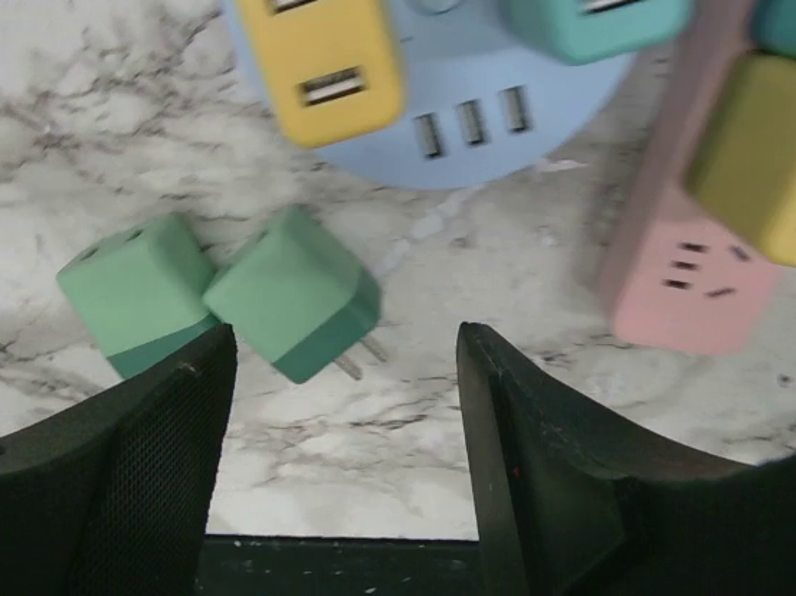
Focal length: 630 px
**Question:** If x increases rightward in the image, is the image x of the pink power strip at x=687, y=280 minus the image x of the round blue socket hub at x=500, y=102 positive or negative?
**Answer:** positive

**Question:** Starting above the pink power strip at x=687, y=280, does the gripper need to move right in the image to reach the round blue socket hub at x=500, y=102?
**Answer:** no

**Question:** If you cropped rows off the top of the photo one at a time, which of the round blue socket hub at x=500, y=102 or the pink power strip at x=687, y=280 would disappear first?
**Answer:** the round blue socket hub

